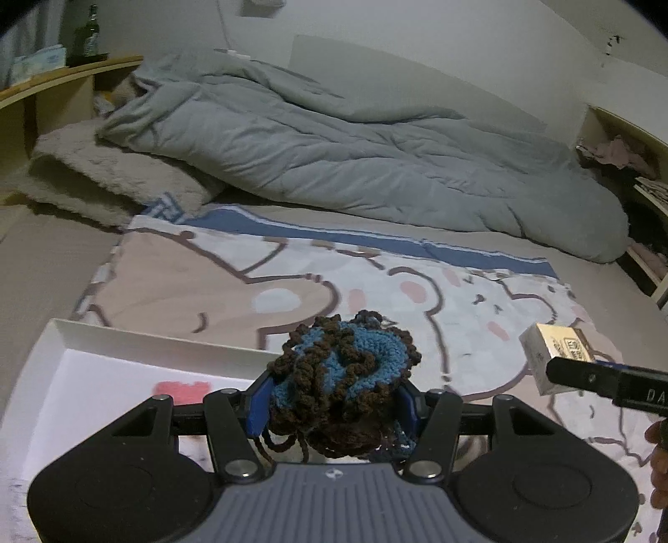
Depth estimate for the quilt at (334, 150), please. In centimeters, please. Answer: About 64.5 centimeters.
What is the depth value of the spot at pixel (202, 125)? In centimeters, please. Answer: About 48.4 centimeters.
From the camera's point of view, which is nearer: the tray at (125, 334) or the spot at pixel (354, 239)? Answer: The tray at (125, 334).
